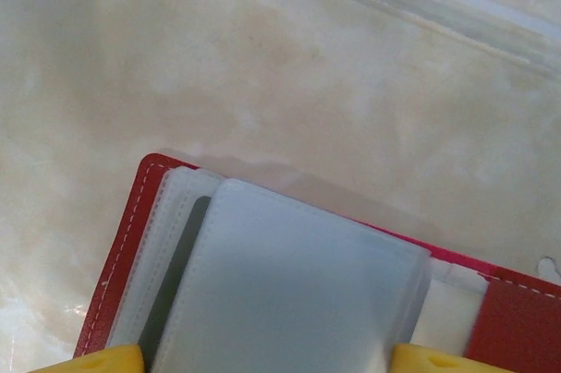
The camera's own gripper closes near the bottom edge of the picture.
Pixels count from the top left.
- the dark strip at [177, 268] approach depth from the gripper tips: 0.015 metres
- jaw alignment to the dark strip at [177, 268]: left 0.024 metres / up 0.019 metres
